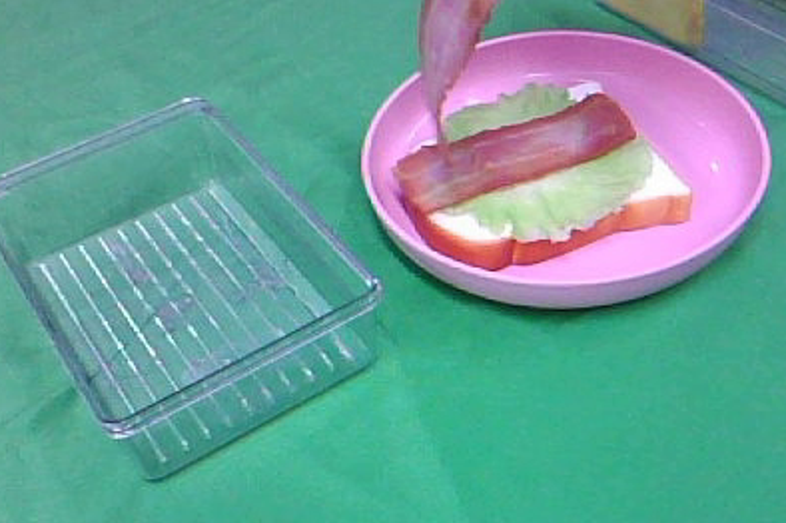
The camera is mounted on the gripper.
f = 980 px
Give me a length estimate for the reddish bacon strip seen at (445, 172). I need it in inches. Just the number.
5.0

